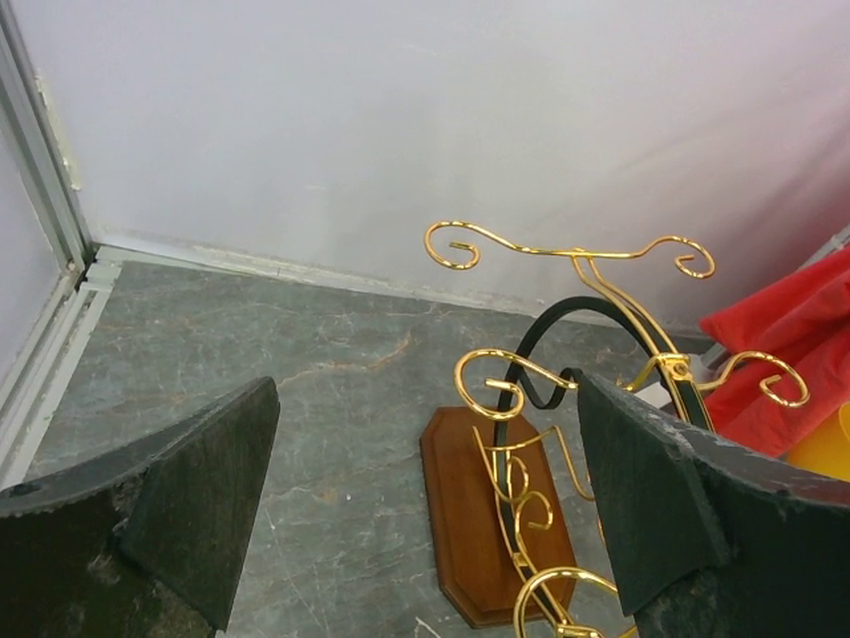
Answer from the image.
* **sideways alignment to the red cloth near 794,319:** Right 30.9 cm.
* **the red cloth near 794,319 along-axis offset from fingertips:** 19.2 cm.
